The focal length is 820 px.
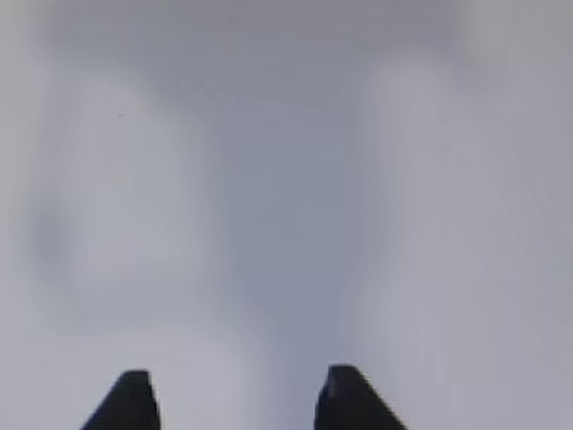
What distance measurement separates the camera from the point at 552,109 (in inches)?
13.91

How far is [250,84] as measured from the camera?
34.1 centimetres

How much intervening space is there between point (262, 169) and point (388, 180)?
0.176ft

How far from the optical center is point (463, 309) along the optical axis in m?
0.352

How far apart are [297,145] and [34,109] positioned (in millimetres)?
110

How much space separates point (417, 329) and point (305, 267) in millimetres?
54

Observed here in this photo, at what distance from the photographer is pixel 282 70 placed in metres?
0.343

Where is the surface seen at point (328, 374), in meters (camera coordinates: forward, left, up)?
(0.342, -0.018, -0.066)

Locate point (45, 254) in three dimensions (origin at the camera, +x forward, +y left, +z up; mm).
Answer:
(336, 100, -16)

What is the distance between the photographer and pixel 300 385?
0.347 meters

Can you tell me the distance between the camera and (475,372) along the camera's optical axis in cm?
35.3

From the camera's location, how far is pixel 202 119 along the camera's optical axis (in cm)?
34.0

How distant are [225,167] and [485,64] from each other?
118 mm

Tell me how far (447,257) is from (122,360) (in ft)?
0.473

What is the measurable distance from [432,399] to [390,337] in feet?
0.105

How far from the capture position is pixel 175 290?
34.1 cm

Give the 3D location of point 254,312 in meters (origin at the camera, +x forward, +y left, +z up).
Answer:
(0.344, 0.014, -0.041)

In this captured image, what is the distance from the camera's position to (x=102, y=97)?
33.6cm
